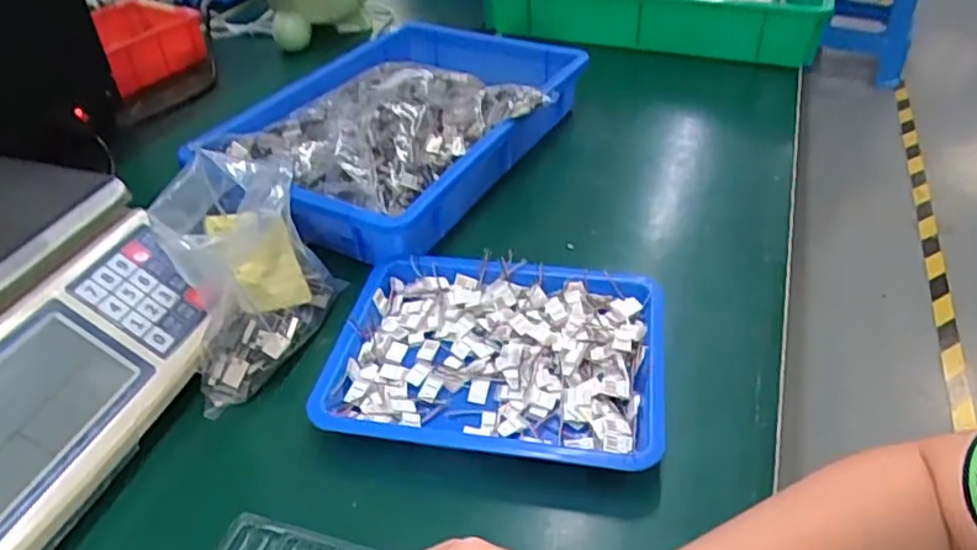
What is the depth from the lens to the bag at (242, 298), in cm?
47.3
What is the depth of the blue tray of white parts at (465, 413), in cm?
47.6
